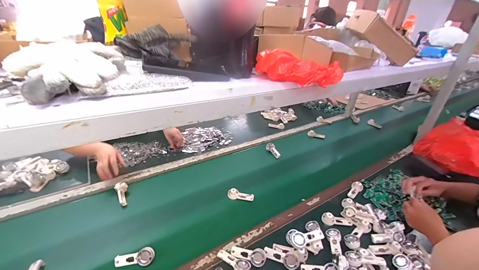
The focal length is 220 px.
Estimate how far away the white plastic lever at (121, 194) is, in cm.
74.6
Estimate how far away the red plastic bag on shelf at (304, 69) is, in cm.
49.7
